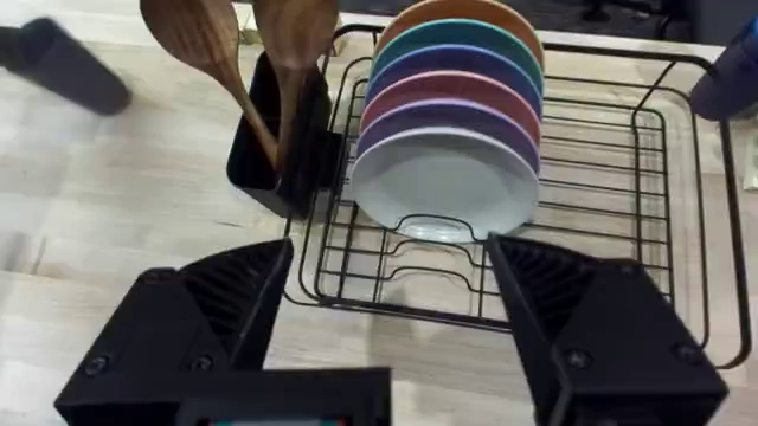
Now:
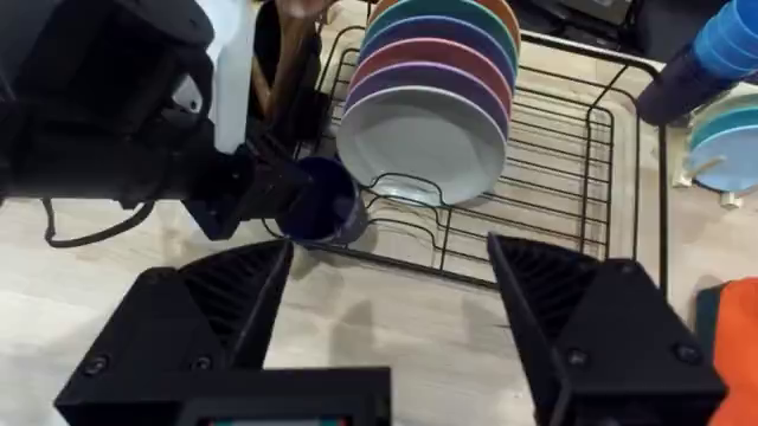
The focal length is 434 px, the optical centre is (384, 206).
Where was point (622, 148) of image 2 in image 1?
[677, 153]
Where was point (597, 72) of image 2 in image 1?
[639, 69]
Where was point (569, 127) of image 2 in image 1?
[612, 136]
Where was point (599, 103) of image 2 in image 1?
[646, 104]
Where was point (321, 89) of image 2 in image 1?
[334, 128]
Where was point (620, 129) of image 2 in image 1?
[673, 131]
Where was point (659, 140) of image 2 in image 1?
[721, 137]
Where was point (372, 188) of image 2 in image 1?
[397, 230]
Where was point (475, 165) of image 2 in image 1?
[506, 197]
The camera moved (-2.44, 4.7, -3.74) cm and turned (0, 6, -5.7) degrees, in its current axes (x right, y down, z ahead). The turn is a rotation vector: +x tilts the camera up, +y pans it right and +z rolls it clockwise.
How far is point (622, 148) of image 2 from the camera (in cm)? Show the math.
Match in image 1: (677, 153)
Lens distortion: small
With the camera's turn undone = (677, 153) rotated by (0, -6, 5.7) degrees = (619, 182)
Shift in y = 182 - 148 = 34 px
Pixels from centre = 182 - 206 = -24 px
Depth = (focal length · move down - pixels from centre · move ahead) / shift = (434 · 4.7 - (-24) · (-3.74)) / 34 = (2039.8 - 89.76) / 34 = 1950.04 / 34 = 57.4 cm
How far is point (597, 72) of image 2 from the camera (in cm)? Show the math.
Match in image 1: (639, 69)
Lens distortion: small
With the camera's turn undone = (639, 69) rotated by (0, -6, 5.7) degrees = (593, 99)
Shift in y = 99 - 72 = 27 px
Pixels from centre = 99 - 206 = -107 px
Depth = (focal length · move down - pixels from centre · move ahead) / shift = (434 · 4.7 - (-107) · (-3.74)) / 27 = (2039.8 - 400.18) / 27 = 1639.62 / 27 = 60.7 cm
